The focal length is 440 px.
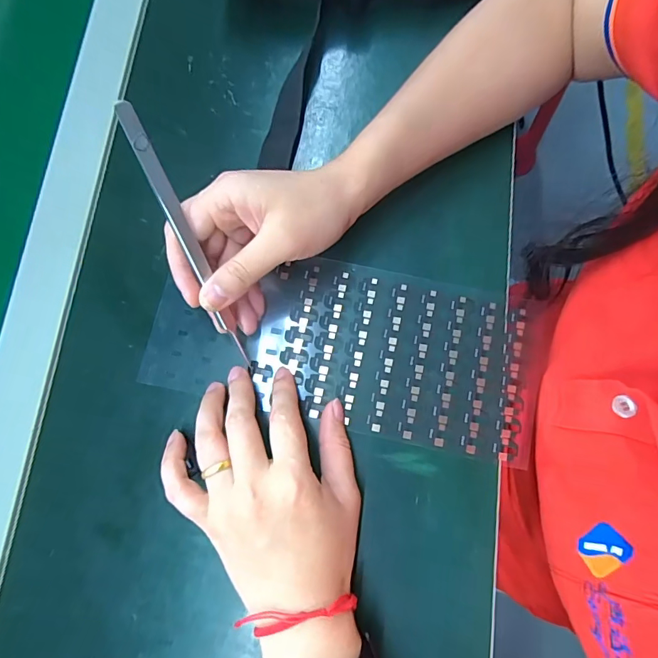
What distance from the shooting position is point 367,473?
280mm

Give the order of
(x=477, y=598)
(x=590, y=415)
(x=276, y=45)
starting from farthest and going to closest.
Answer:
(x=276, y=45)
(x=477, y=598)
(x=590, y=415)

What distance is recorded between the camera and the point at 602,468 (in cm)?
23.2

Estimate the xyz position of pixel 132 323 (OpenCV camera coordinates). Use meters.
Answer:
(-0.136, -0.004, 0.306)

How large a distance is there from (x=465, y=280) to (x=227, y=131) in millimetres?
210

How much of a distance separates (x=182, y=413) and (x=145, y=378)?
0.036 metres

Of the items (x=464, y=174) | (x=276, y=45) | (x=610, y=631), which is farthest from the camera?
(x=276, y=45)

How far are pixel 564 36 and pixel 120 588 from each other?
0.444 metres

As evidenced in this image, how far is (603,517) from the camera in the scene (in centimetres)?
22.5

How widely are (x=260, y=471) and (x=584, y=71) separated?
340mm

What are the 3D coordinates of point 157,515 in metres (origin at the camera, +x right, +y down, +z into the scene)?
(-0.106, 0.115, 0.271)

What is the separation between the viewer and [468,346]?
30.0cm

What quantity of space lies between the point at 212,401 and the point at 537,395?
0.688 feet

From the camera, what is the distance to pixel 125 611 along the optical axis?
0.263 metres

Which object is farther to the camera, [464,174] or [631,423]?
[464,174]

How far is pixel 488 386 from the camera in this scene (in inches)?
11.54

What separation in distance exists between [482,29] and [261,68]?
165 millimetres

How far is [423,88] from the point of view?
28.3 centimetres

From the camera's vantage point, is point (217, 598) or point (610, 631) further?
point (217, 598)

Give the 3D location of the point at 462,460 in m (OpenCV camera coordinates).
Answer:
(0.086, 0.085, 0.284)

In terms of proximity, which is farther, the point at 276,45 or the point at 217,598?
the point at 276,45

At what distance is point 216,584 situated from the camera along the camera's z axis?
0.265m

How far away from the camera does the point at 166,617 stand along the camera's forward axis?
26.3 centimetres
